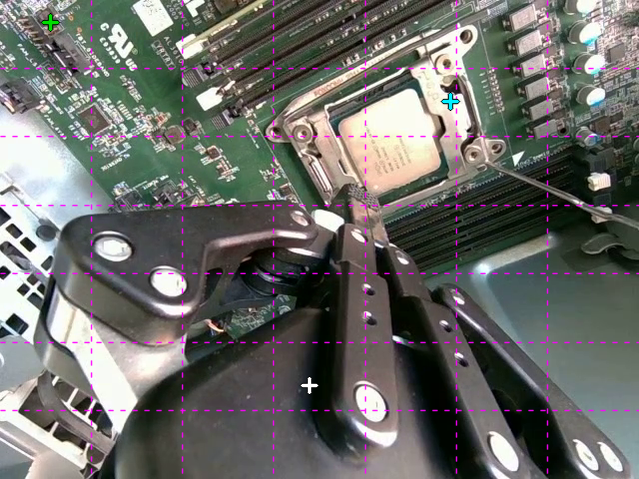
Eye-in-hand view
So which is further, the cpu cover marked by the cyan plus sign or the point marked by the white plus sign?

The cpu cover marked by the cyan plus sign

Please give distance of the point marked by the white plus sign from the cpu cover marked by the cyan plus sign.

14.8 cm

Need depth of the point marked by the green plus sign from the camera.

16.5 cm

